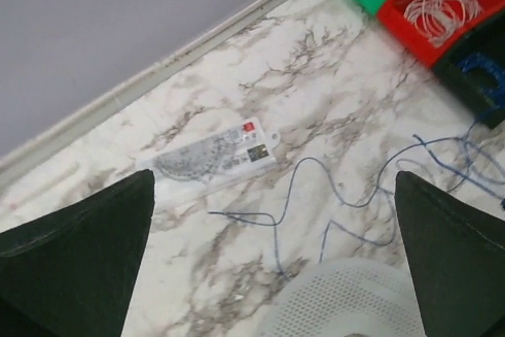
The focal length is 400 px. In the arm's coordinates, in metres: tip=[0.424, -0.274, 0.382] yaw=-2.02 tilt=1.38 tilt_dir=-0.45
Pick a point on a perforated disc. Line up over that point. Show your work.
Perforated disc: pixel (347, 297)
Where the gripper would land: (284, 290)
Gap right in the image ~ 0.063 m
Gap up in the image ~ -0.006 m
Image right, in the arm's axes = (cos(yaw), sin(yaw)) = (cos(-2.02), sin(-2.02)) = (-0.434, -0.901)
Image up, in the arm's axes = (-sin(yaw), cos(yaw)) = (0.901, -0.434)
Move = gap right * image right + gap up * image up = 0.063 * (-0.434, -0.901) + (-0.006) * (0.901, -0.434) = (-0.033, -0.054) m
Goal = tip + move = (0.424, -0.274) + (-0.033, -0.054) = (0.391, -0.328) m
Distance to move = sqrt((-0.033)**2 + (-0.054)**2) = 0.063 m
Lined up before moving (within 0.02 m)? 0.063 >= 0.02, so no
